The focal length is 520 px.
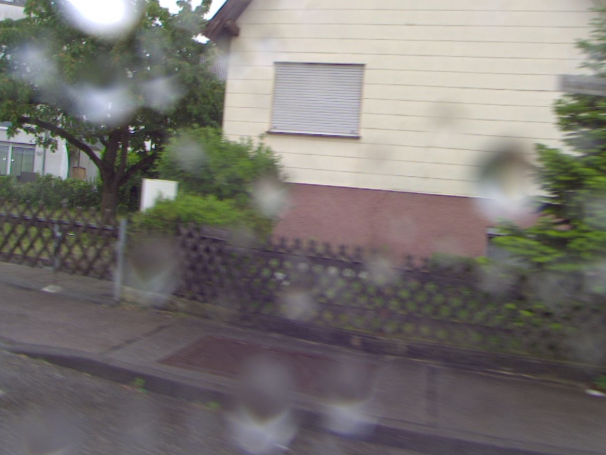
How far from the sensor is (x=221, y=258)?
571 centimetres

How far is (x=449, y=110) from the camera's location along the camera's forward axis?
29.4 ft

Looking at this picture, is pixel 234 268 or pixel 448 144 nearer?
pixel 234 268

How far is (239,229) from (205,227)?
443 mm

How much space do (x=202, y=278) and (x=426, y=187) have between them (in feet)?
16.1

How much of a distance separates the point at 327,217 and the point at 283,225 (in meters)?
0.82

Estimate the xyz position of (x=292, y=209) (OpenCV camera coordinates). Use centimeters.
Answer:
(-19, -32, 972)

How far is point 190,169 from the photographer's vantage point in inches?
282

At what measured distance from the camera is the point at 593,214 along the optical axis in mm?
5509

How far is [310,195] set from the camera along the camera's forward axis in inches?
379

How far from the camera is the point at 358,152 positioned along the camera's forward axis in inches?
370

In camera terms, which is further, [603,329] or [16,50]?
[16,50]

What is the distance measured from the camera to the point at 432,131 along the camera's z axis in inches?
355

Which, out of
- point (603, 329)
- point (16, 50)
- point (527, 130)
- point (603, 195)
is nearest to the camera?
point (603, 329)

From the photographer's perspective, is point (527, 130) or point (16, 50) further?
point (16, 50)

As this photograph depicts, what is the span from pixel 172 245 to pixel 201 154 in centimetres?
179

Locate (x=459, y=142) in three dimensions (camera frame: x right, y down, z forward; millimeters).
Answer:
(2692, -1408, 8892)

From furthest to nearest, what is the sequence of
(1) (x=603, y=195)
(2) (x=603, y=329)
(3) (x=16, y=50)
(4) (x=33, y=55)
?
(3) (x=16, y=50), (4) (x=33, y=55), (1) (x=603, y=195), (2) (x=603, y=329)

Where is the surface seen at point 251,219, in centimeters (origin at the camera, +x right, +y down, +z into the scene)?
(-66, -11, 668)

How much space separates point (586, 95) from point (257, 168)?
4.21m

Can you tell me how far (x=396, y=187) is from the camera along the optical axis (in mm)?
9224

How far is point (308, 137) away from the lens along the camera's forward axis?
956cm

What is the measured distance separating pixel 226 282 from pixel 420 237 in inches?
180
